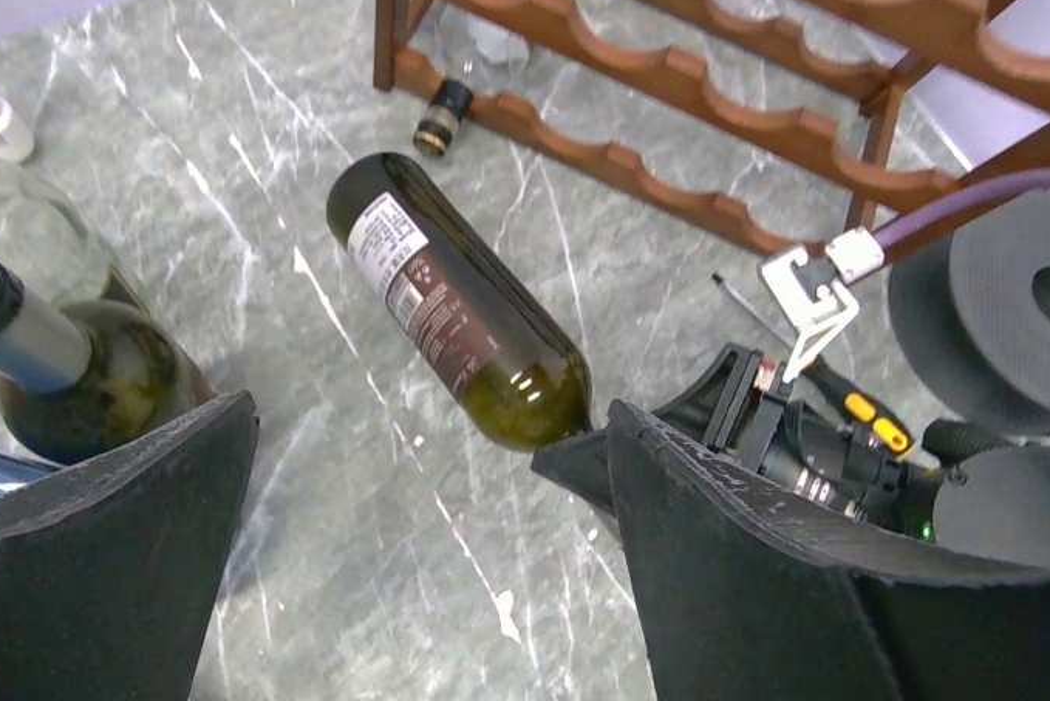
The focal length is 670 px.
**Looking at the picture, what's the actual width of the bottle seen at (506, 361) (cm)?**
6.9 cm

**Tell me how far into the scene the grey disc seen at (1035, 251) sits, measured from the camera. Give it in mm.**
535 mm

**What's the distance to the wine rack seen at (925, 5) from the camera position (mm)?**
335 mm

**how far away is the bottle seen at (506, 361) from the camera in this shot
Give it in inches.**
14.1 in

